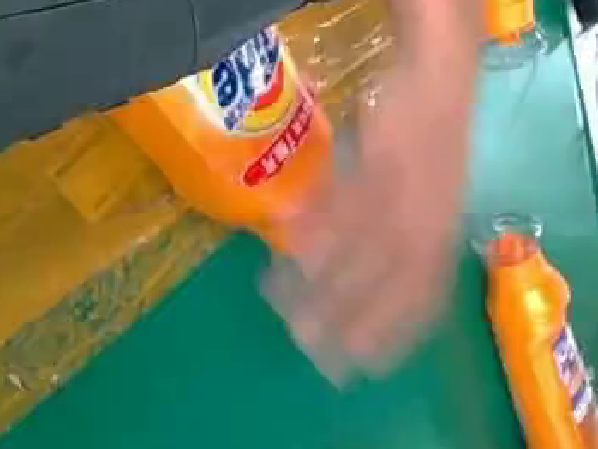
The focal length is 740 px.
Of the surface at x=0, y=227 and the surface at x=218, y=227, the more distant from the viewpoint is the surface at x=218, y=227.
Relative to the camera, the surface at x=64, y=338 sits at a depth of 32.8 cm.
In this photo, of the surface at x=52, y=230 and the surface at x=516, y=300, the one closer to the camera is the surface at x=52, y=230.
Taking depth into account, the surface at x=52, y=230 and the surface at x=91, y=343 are 5.2 cm apart.
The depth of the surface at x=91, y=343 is 33.9 cm.
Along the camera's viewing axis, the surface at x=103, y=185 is 34.0 cm out.
